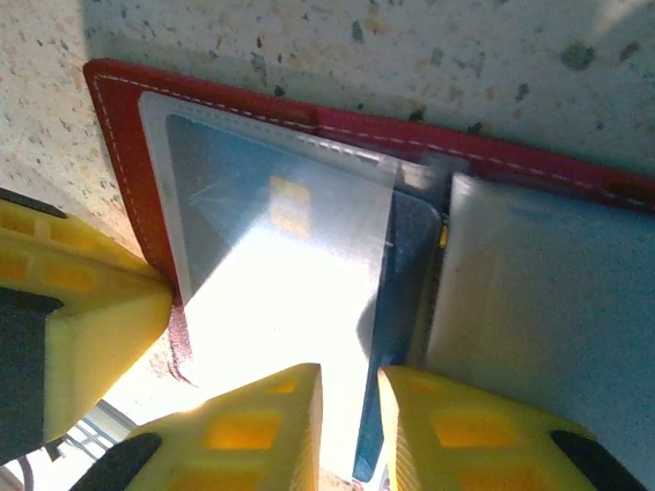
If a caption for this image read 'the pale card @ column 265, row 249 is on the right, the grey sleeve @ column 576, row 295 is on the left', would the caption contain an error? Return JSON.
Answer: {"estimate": "yes"}
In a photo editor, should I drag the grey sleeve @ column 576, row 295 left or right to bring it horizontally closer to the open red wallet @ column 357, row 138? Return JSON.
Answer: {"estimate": "left"}
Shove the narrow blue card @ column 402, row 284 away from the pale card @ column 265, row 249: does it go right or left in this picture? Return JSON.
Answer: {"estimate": "right"}
